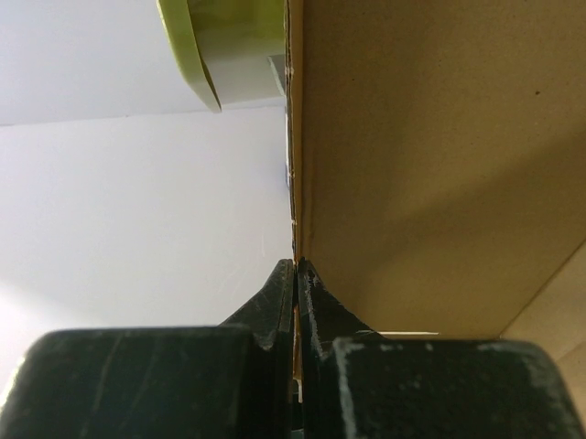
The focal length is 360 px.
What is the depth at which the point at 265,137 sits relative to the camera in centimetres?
86.0

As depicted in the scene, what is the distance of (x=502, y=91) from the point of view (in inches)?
4.95

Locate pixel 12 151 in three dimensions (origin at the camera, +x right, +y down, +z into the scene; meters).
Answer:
(-0.627, -0.161, 0.774)

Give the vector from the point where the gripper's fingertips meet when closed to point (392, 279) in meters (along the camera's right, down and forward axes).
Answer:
(0.050, 0.011, 0.043)

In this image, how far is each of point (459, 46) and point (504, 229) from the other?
9.0cm

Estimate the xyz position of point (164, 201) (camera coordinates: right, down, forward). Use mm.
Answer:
(-298, -51, 788)

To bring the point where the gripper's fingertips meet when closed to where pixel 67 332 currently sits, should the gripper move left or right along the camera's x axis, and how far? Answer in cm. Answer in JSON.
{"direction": "left", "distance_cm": 2.1}

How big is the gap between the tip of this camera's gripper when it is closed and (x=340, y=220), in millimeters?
33

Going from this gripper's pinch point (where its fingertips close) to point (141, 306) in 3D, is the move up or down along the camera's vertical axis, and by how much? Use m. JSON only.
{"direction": "down", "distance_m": 0.148}

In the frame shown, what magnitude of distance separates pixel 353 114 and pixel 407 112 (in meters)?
0.02

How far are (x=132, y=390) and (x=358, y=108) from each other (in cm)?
12.2

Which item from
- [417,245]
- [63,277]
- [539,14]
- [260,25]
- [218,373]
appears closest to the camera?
[218,373]

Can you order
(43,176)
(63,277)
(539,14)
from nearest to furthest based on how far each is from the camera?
(539,14)
(63,277)
(43,176)

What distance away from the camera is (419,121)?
134 millimetres

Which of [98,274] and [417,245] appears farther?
[98,274]

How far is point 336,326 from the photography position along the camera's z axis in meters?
0.08

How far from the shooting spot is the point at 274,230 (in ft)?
2.63

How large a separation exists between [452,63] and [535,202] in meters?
0.08

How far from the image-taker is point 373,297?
0.20 m

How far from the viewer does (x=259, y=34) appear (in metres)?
0.15

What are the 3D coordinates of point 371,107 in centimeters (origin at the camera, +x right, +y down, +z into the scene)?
(2.6, -4.3, 13.1)

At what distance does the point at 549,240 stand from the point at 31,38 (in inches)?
30.01

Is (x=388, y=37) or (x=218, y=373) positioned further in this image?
(x=388, y=37)

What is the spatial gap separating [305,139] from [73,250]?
2.512 feet

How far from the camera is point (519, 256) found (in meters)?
0.18

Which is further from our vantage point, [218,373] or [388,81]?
[388,81]

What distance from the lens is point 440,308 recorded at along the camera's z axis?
20.7cm
